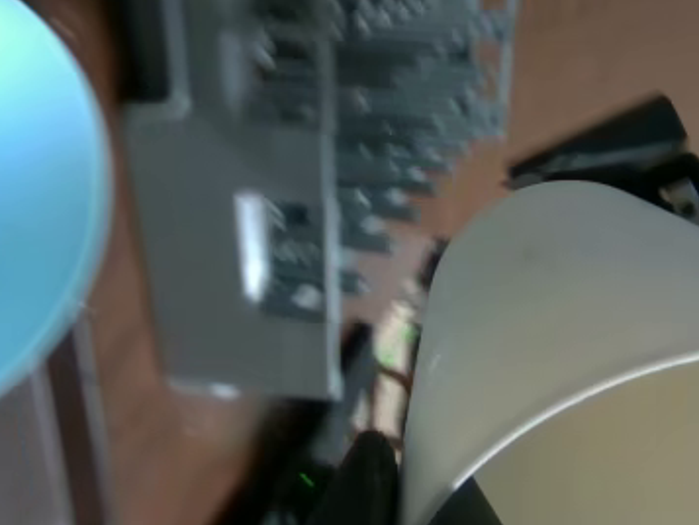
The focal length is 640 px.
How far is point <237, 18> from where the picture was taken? about 25.8 centimetres
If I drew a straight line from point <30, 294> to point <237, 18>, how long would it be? about 13.1 centimetres
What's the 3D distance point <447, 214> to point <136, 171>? about 70.4 centimetres
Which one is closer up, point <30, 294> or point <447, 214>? point <30, 294>
